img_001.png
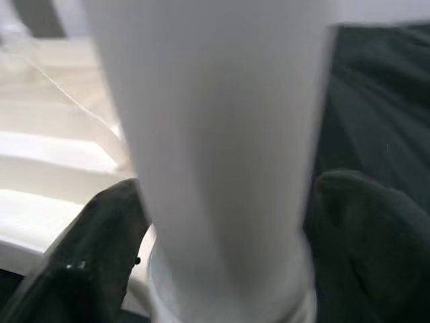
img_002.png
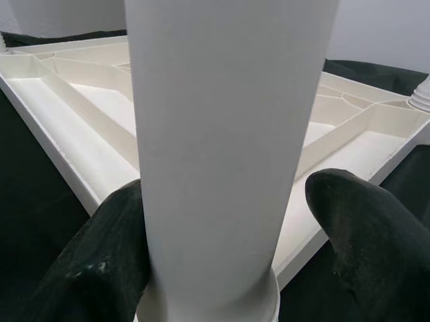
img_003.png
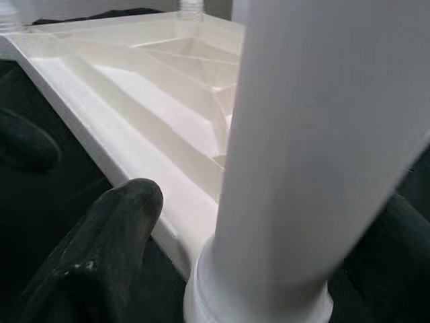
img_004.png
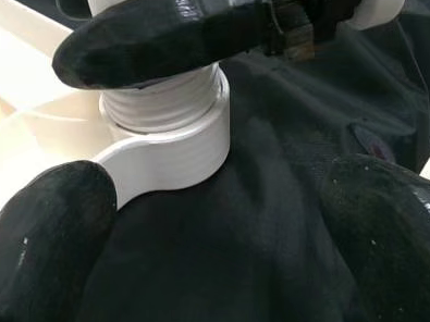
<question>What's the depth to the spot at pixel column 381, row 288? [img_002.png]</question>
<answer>Roughly 6.1 centimetres.</answer>
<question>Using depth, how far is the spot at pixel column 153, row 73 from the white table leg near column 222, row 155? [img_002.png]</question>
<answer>Straight line: 2.0 centimetres.</answer>
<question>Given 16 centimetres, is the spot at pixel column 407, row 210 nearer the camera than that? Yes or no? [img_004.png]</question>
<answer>Yes</answer>
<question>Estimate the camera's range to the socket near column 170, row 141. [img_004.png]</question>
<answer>Roughly 17.9 centimetres from the viewpoint.</answer>
